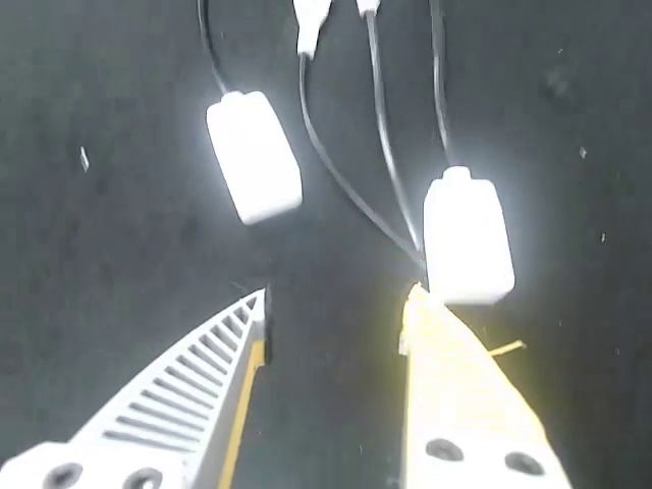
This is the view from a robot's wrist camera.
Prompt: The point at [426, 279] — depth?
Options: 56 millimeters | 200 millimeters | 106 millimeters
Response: 200 millimeters

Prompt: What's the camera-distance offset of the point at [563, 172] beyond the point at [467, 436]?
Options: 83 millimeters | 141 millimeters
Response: 141 millimeters

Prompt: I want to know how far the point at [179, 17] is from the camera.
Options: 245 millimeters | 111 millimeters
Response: 245 millimeters

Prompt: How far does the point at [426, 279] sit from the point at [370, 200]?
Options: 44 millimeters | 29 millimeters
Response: 44 millimeters

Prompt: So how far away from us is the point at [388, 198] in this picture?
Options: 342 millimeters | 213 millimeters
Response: 213 millimeters

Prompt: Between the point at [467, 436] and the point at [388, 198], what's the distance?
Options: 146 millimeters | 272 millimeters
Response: 146 millimeters

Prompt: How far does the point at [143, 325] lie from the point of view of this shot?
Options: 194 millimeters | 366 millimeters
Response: 194 millimeters

